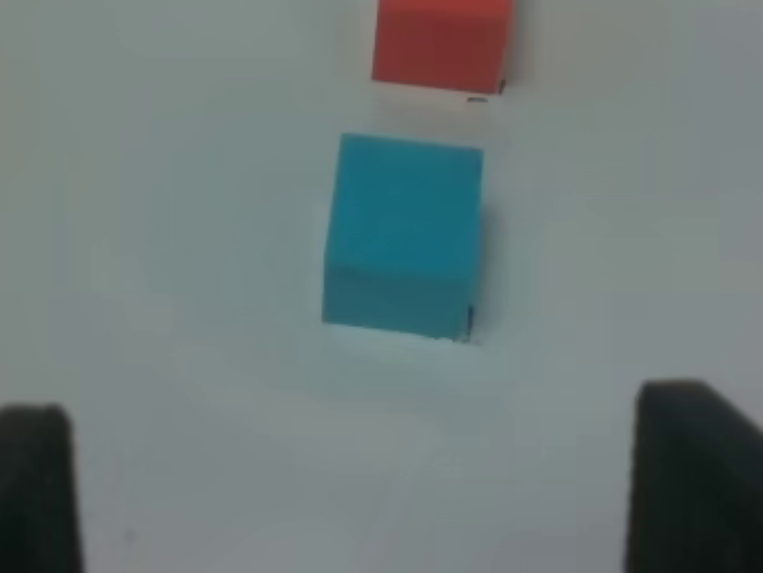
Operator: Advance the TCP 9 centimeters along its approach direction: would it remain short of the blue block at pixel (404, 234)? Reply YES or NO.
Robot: YES
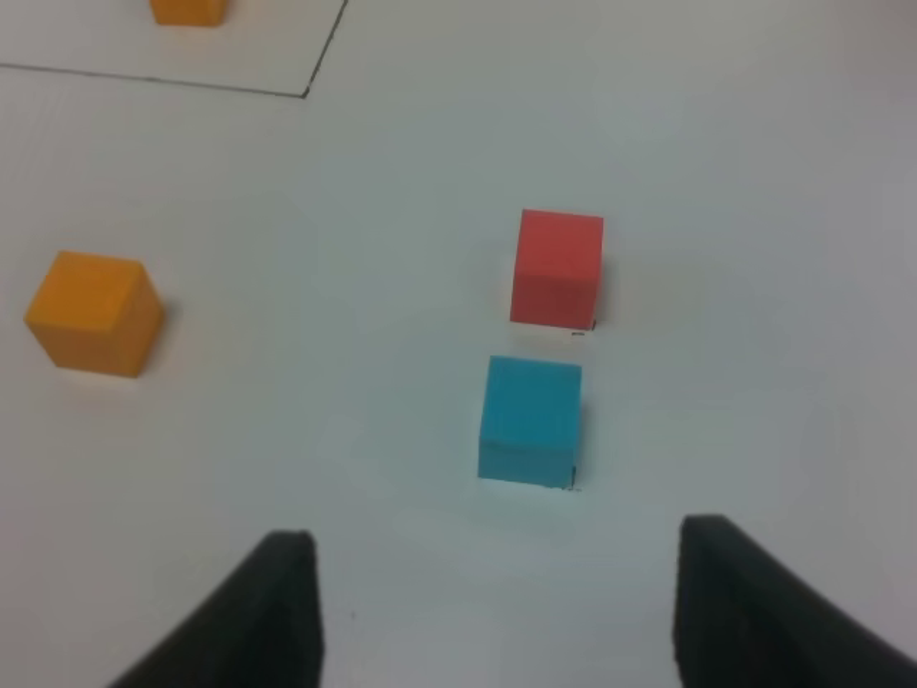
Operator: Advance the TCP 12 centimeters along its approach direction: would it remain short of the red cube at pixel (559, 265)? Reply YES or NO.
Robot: YES
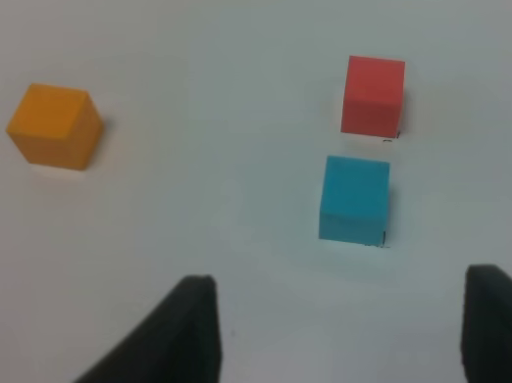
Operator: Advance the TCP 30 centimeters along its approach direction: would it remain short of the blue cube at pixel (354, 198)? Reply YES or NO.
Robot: NO
